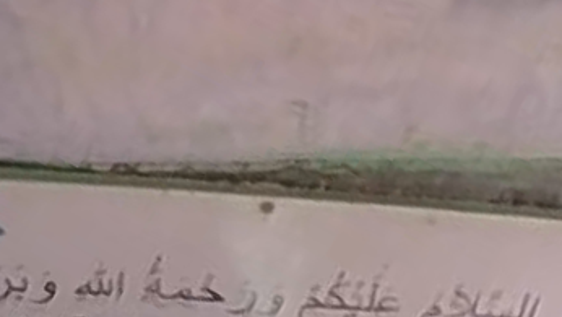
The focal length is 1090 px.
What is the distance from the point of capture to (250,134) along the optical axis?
363 millimetres

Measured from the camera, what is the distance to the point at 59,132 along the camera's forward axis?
0.350 meters

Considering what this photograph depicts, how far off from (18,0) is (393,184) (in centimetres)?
14.5

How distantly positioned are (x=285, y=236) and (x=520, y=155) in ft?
0.277

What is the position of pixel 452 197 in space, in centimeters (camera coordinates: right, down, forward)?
(5.9, 1.4, 39.2)

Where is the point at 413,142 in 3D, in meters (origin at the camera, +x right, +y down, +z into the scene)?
(0.044, -0.005, 0.375)

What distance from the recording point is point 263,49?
1.120ft

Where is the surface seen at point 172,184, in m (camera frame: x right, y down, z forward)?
(-0.036, 0.009, 0.366)

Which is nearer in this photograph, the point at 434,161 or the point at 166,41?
the point at 166,41

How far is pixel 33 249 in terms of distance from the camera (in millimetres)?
369

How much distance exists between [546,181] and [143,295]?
5.78 inches

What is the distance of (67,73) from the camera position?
33.7 cm

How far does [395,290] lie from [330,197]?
0.049 meters

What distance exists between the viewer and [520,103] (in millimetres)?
371

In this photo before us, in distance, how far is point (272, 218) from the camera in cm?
37.5

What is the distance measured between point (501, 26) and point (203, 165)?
104 millimetres

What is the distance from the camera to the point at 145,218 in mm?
369

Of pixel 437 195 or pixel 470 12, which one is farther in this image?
pixel 437 195

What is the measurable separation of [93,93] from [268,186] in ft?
0.233

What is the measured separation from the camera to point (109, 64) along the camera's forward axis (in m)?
0.337
